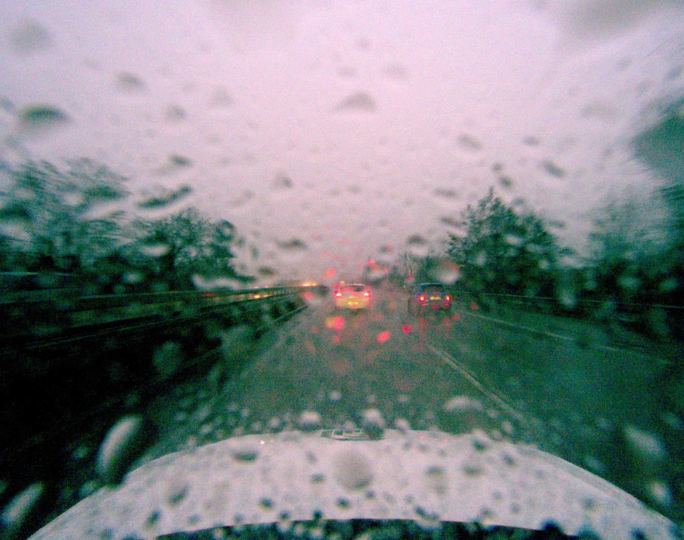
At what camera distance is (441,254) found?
17389 mm

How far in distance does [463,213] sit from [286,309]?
94.7 ft

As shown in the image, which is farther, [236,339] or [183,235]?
[183,235]

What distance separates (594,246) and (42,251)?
3519 centimetres

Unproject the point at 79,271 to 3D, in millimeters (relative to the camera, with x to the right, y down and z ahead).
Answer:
(-19278, 153, 29122)

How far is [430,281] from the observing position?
1741cm

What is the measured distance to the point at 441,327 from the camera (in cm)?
1723

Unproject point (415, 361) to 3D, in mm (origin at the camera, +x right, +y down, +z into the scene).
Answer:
(1381, 1712, 7377)

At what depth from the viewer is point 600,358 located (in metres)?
7.30

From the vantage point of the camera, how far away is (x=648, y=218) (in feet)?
60.6

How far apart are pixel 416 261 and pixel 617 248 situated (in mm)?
13743

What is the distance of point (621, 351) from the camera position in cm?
828

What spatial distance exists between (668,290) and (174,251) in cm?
4433

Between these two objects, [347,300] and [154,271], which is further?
[154,271]

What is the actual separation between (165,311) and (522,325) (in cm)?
1117

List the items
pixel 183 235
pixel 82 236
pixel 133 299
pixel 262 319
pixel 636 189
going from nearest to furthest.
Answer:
1. pixel 133 299
2. pixel 262 319
3. pixel 636 189
4. pixel 82 236
5. pixel 183 235

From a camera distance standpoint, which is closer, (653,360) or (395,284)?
(653,360)

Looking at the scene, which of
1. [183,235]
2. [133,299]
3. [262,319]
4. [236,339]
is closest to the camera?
[133,299]

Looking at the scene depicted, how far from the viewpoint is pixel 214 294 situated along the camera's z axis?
11.2 metres

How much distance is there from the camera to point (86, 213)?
29.2 meters

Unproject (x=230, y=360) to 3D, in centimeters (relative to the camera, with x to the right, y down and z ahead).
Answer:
(-223, 178, 780)

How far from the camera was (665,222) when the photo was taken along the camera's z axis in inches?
579

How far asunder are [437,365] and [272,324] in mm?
8474
